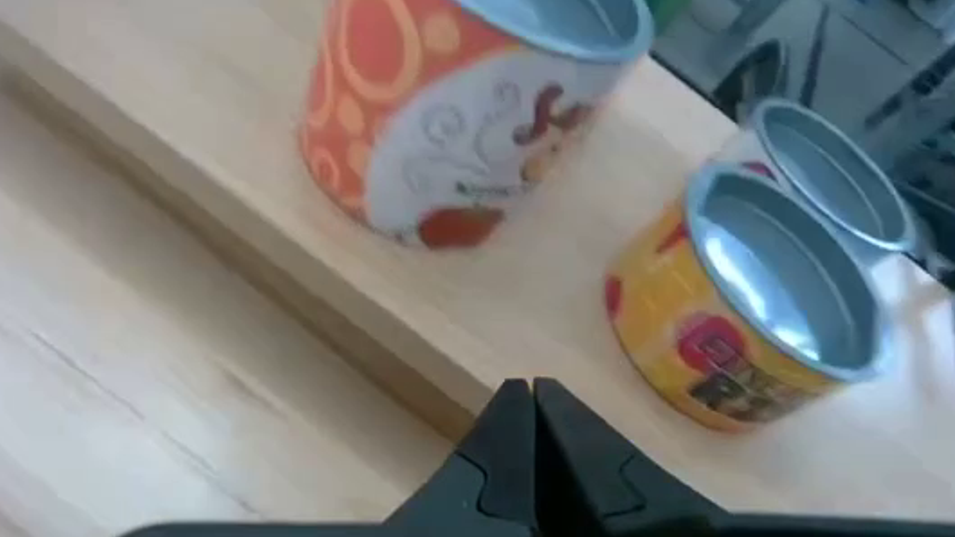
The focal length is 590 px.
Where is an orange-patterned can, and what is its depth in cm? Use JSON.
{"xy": [445, 87], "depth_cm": 10.4}
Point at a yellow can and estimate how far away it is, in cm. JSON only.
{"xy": [750, 321], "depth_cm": 12.8}
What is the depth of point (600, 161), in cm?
19.5
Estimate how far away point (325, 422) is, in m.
0.158
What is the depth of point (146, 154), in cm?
12.7
